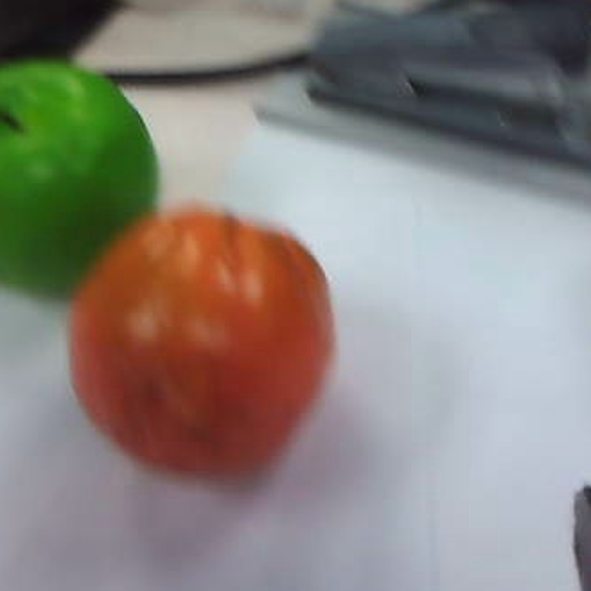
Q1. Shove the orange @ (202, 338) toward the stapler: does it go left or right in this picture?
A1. Right

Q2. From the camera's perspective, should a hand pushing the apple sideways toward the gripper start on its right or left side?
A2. Left

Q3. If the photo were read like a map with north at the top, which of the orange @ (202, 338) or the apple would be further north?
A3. The apple

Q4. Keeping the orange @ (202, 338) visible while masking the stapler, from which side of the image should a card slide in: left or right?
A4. Right

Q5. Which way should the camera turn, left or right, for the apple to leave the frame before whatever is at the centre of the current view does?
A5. Right

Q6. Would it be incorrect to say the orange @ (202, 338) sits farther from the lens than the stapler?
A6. Yes

